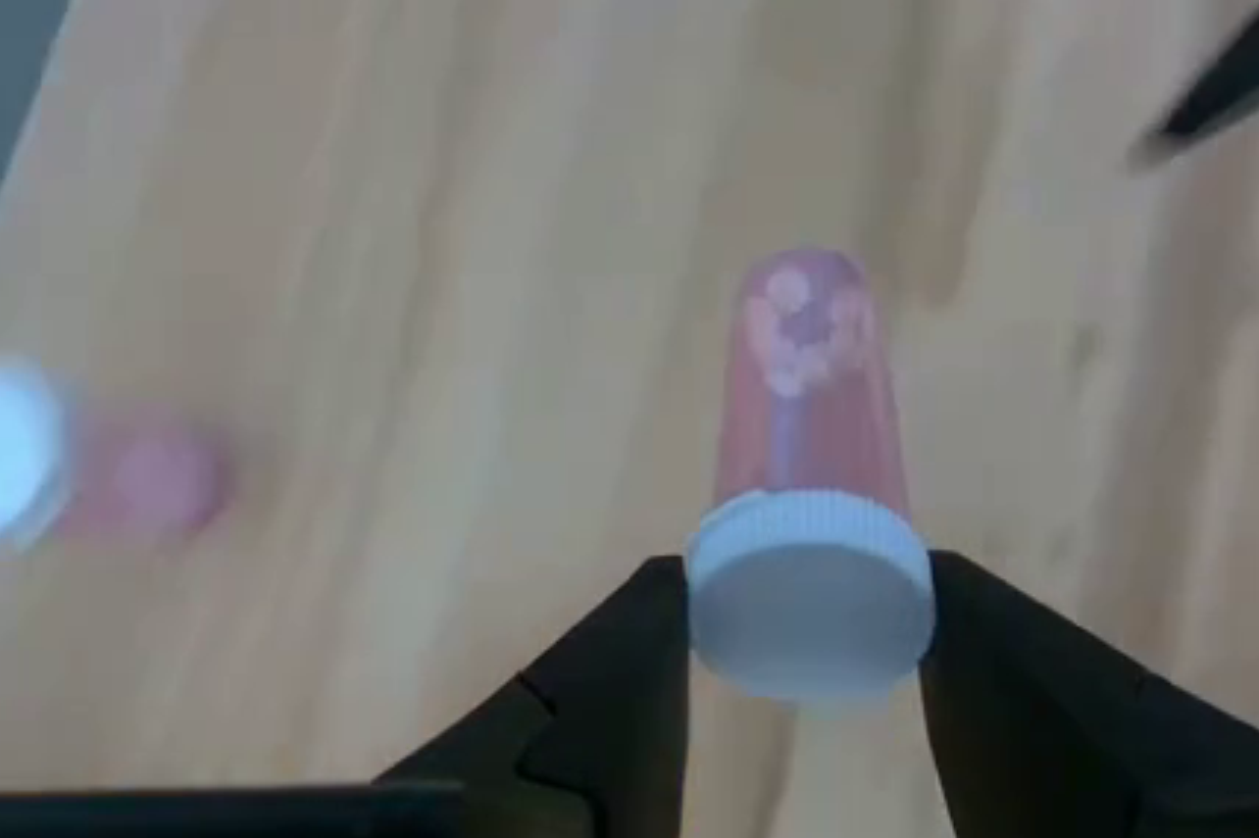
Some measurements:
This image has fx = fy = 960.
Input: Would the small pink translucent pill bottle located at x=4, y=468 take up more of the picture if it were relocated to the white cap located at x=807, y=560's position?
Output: Yes.
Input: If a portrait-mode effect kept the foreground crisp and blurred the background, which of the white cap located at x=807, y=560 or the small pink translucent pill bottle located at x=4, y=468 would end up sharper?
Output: The white cap.
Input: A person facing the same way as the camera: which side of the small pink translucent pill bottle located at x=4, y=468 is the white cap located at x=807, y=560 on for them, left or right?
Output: Right.
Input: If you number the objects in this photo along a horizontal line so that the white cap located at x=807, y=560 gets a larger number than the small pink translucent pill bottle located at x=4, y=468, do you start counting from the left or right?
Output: Left.
